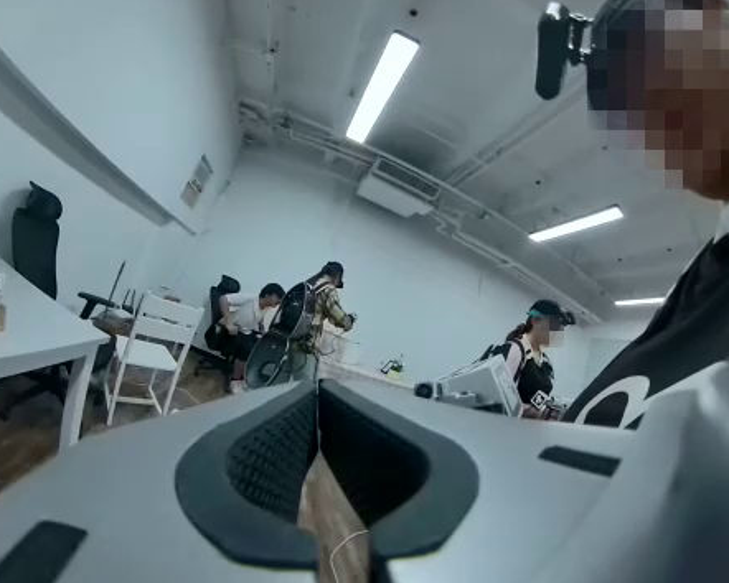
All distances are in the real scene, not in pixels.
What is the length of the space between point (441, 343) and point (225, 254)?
10.363 ft

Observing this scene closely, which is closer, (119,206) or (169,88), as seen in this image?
(169,88)

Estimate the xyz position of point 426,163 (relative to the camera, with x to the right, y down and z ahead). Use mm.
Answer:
(831, -1602, 2949)

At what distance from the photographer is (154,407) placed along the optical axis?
1.370 meters

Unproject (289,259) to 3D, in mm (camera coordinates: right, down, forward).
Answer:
(-916, -393, 2935)

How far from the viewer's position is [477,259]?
3892mm

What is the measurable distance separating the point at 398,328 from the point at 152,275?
3030 mm

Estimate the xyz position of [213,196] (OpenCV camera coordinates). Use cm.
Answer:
(-180.5, -114.8, 252.3)

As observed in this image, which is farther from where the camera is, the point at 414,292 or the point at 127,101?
the point at 414,292

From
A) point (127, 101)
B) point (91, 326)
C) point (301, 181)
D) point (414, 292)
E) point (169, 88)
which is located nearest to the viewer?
point (91, 326)

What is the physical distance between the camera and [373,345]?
127.96 inches

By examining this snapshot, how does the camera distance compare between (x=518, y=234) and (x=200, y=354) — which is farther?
(x=518, y=234)

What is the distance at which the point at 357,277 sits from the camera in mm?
3214

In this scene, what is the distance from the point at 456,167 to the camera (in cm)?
284.1

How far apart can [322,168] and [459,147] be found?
1740 mm

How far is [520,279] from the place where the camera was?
406.3 cm

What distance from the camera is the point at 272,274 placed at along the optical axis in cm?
286.1

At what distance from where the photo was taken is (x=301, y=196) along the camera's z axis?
3.004 meters

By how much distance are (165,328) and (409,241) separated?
10.144 ft

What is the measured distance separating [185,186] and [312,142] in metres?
1.533

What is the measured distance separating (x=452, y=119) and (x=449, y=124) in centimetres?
7.8

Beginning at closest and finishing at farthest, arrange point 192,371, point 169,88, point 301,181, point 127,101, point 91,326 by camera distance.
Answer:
point 91,326 → point 127,101 → point 169,88 → point 192,371 → point 301,181

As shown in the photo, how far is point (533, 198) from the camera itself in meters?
3.051
